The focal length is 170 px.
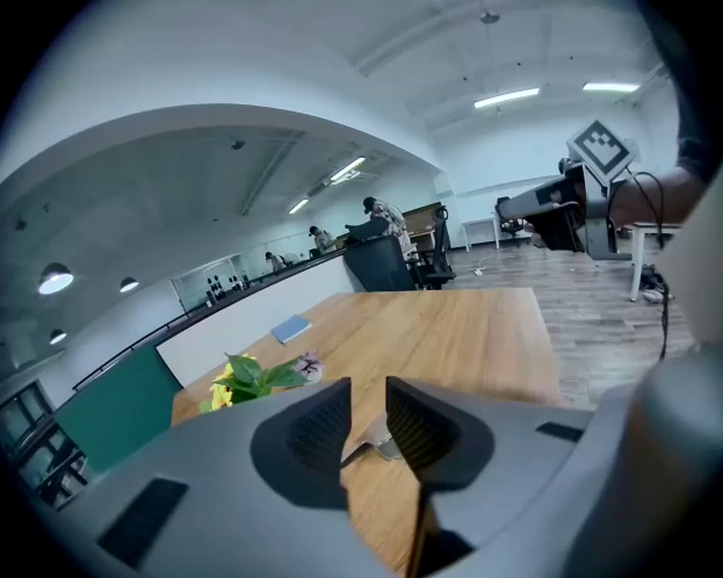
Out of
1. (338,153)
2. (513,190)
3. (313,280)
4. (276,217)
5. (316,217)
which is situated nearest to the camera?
(313,280)

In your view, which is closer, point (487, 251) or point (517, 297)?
point (517, 297)

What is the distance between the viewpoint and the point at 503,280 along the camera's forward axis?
2.09m

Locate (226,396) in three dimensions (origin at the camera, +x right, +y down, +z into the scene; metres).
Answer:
(-0.187, 0.148, 0.184)

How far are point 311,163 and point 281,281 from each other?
451.1cm

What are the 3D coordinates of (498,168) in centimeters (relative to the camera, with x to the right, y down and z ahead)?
(313.1, -278.3, 291.5)

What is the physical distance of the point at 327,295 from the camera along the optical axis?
1.08 meters

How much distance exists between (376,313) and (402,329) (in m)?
0.17

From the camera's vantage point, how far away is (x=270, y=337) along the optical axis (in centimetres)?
74.6

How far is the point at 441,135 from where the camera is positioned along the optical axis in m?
3.27

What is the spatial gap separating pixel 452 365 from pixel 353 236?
40.13 inches

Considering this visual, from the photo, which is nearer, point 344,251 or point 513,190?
point 344,251

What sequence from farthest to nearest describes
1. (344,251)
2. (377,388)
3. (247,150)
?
(247,150) > (344,251) > (377,388)

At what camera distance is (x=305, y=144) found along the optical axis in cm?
299.5

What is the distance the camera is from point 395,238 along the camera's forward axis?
4.664 ft

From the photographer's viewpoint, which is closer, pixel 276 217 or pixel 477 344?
pixel 477 344

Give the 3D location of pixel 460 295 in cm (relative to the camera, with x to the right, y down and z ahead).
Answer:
(36.2, 2.3, 59.0)

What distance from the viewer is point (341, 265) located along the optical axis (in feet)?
3.83

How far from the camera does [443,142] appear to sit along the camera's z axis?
3.33 meters

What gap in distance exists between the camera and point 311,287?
3.272 feet

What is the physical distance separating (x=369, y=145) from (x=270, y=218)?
15.383ft

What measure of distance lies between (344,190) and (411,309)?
6.06 metres

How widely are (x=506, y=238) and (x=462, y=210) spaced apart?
130.3 cm
